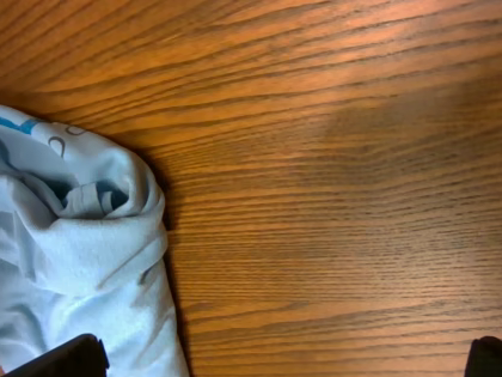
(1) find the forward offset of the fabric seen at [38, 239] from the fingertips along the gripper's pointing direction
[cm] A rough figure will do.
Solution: In the pointing direction, the distance still to close between the jaws and the fabric seen at [38, 239] is 13 cm.
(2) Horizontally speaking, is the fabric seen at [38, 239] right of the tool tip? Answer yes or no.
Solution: no
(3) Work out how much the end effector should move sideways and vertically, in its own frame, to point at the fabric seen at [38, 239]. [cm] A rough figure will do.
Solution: In gripper coordinates, pointing the fingers straight at the fabric seen at [38, 239] calls for a shift of 15 cm left and 4 cm down.
